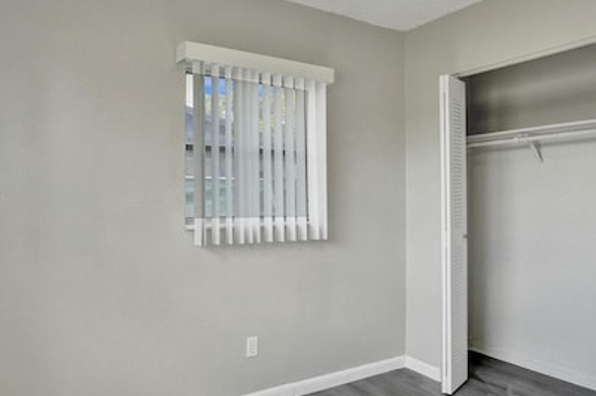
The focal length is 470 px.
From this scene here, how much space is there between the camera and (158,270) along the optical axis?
2.62 metres

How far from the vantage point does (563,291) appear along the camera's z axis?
348 centimetres

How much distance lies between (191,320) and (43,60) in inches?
63.1

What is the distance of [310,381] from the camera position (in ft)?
10.5

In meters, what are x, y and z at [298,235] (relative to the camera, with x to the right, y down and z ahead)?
(0.00, 0.25, 3.10)

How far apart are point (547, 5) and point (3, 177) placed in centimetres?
313

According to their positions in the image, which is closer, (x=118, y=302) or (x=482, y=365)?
(x=118, y=302)

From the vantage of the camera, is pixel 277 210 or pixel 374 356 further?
pixel 374 356

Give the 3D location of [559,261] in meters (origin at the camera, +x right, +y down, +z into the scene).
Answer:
(1.91, 0.46, 3.51)

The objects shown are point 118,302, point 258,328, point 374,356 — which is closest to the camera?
point 118,302

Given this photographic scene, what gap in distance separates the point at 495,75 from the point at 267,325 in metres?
2.69

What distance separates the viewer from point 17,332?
2242mm

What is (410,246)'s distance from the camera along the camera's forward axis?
3698mm

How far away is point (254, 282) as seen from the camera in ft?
9.75

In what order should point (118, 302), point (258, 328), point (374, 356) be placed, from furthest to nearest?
1. point (374, 356)
2. point (258, 328)
3. point (118, 302)

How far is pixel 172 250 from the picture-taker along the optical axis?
2.67 metres

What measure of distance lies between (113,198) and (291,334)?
1.45 meters

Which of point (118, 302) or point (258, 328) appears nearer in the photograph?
point (118, 302)

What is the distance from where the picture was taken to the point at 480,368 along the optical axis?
3661 millimetres

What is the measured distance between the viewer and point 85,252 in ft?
7.92

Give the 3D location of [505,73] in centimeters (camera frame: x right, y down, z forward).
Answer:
(164, -99, 380)

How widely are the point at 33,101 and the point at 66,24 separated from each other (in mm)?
439

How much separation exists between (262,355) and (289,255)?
66cm
